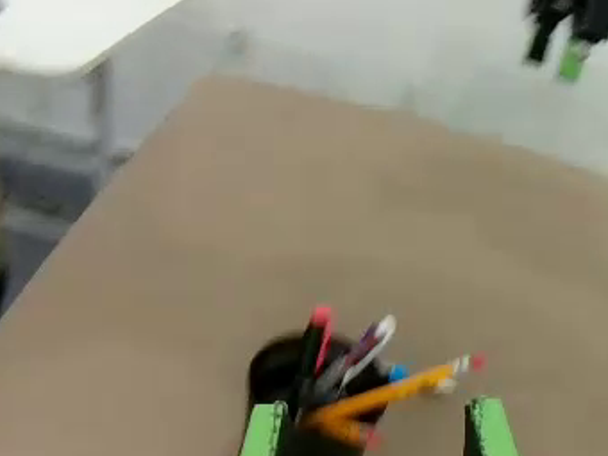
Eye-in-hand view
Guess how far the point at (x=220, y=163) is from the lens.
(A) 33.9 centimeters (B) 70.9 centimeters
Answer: B
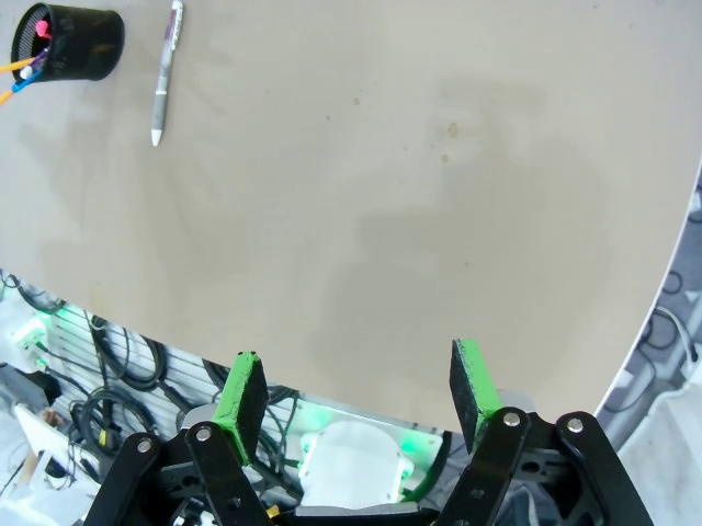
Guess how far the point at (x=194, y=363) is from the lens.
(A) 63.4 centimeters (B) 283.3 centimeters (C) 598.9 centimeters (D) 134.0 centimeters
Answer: A
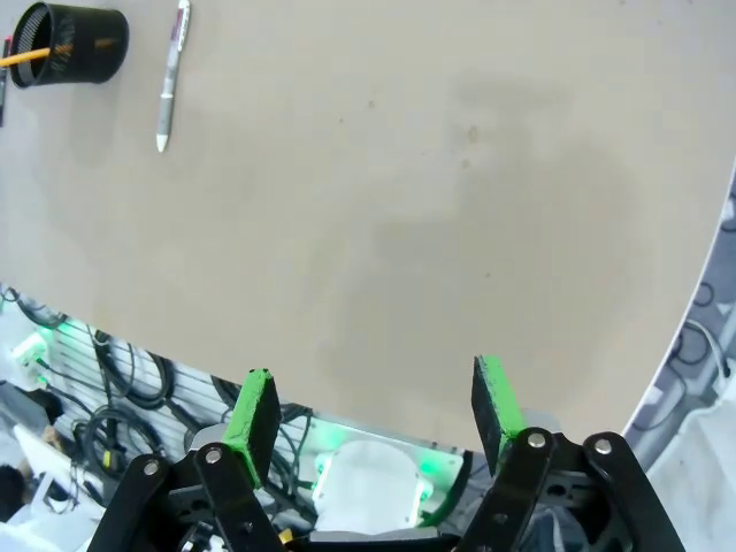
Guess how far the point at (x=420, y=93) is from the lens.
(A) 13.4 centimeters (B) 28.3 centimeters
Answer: B
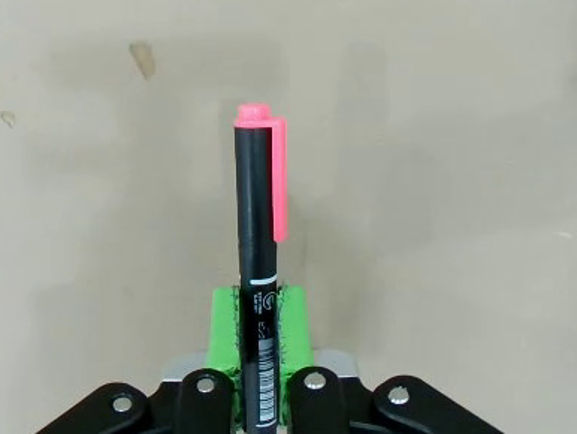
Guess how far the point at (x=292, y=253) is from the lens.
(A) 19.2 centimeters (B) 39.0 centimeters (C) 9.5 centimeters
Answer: A
